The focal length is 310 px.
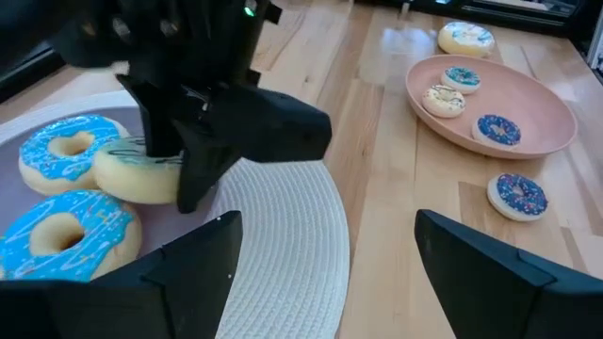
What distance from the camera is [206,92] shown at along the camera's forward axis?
6.81 inches

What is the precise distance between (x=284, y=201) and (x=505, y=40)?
1.751ft

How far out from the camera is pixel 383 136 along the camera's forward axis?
336 millimetres

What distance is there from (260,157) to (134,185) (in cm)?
11.0

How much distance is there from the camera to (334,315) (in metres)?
0.202

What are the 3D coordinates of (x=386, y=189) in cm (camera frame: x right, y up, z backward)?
(7.7, -1.6, -28.4)

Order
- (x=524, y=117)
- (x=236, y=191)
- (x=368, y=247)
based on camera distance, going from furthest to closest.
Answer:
(x=524, y=117) → (x=236, y=191) → (x=368, y=247)

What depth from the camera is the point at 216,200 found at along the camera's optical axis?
0.838 ft

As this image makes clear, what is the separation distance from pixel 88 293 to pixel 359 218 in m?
0.232

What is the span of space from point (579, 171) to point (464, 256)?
1.158 feet

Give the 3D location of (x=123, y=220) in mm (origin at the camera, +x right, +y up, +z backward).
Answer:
(-119, -32, -201)

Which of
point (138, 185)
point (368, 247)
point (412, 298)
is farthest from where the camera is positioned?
point (368, 247)

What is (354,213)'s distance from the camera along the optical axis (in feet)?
0.863

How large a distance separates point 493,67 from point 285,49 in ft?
0.958

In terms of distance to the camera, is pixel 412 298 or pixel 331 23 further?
pixel 331 23

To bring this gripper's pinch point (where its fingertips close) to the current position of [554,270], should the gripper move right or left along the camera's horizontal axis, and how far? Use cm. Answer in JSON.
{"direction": "right", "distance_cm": 4.2}

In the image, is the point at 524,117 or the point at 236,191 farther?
the point at 524,117

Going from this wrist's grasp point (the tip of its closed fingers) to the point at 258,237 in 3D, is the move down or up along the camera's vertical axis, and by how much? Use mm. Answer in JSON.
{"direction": "down", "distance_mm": 31}

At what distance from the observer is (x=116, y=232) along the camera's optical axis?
0.194 m

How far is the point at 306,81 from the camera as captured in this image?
39.7 centimetres

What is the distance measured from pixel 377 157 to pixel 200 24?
214 mm

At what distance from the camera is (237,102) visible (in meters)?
0.142

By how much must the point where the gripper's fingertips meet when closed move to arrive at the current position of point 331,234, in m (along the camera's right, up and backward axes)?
(0.012, -0.031, -0.134)

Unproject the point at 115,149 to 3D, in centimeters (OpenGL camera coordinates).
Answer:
(-13.1, 1.6, -21.1)

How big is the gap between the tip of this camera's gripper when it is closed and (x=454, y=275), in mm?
42

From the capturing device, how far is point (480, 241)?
7.8 cm
